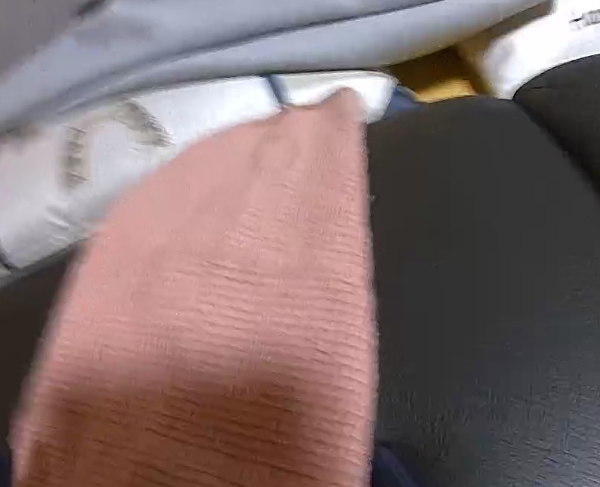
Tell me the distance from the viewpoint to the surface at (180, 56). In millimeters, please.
401 mm.
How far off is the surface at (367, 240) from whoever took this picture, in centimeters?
14.7 cm.
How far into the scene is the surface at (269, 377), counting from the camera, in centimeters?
11.9 cm.
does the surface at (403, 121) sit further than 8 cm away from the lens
Yep.
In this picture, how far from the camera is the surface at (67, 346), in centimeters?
13.6 cm.
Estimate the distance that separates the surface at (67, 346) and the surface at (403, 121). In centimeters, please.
15.2 cm.
